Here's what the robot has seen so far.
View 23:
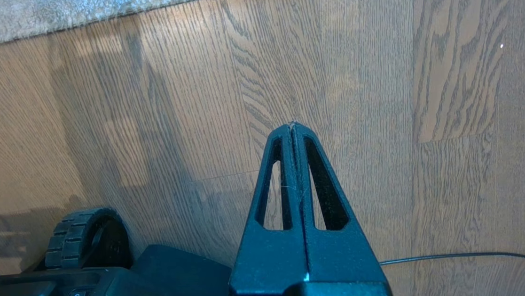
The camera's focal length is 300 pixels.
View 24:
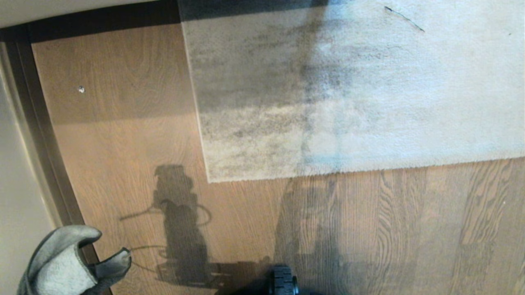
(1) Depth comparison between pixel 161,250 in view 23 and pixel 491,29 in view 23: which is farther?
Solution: pixel 161,250 in view 23
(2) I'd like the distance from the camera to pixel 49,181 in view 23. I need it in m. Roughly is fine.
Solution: 0.53
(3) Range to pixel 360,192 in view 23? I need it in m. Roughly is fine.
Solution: 0.52
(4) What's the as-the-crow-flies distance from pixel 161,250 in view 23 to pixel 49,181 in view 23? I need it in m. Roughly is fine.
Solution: 0.23
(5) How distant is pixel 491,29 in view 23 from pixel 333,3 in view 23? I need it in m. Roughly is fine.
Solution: 0.22
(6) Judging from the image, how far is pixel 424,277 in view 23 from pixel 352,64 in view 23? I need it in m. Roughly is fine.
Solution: 0.45
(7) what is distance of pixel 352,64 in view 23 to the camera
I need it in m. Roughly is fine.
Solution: 0.43
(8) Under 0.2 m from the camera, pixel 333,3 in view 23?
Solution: No
